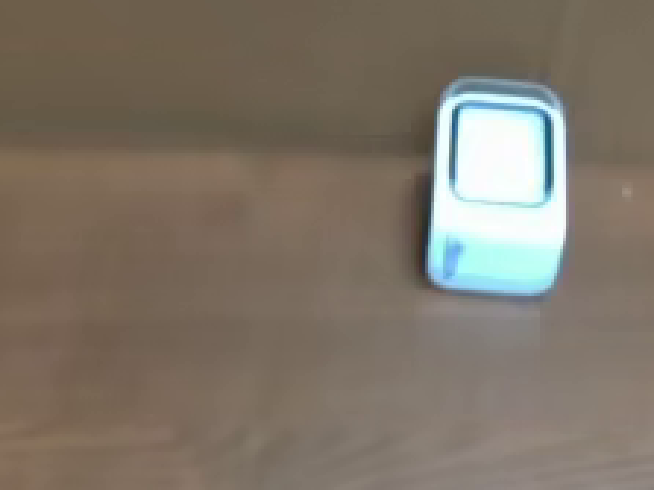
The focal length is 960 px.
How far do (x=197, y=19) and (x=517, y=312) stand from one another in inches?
12.29

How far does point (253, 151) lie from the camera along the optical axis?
0.761 meters

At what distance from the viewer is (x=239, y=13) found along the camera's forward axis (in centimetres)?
69.1

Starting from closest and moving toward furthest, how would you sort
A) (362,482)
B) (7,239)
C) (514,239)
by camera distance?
(362,482) → (514,239) → (7,239)

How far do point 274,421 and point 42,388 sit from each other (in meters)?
0.147

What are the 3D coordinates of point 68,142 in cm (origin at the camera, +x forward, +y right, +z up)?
(76.4, -20.8, 8.3)

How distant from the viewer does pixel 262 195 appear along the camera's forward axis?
2.372ft

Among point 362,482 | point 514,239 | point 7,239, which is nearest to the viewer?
point 362,482

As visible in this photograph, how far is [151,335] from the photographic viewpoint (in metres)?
0.632

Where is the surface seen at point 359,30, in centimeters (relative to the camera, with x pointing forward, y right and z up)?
(69.7, 2.4, 15.8)

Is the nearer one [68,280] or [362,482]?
[362,482]

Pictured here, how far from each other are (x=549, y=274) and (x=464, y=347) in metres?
0.078

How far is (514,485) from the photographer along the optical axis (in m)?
0.568

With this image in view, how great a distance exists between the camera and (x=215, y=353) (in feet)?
2.045

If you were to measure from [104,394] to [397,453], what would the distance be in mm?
185

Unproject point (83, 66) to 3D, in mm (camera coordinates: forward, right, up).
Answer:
(734, -189, 139)

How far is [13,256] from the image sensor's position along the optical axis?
673mm

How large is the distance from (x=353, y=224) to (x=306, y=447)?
0.188 meters

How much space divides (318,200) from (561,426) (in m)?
0.244

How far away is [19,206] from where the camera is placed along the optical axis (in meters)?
0.704

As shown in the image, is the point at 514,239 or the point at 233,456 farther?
the point at 514,239

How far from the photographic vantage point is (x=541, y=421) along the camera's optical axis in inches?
23.53

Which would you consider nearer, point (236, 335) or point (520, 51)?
point (236, 335)
